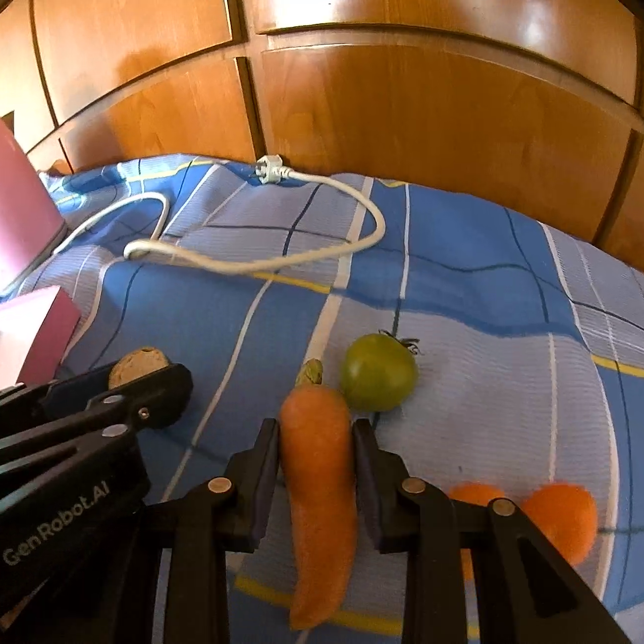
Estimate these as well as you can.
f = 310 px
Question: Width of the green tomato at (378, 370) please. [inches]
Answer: around 1.2in

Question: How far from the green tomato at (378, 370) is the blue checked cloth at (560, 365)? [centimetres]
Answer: around 10.9cm

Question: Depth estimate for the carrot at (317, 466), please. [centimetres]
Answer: around 9.9cm

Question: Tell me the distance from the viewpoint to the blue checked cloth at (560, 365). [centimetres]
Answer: around 12.7cm

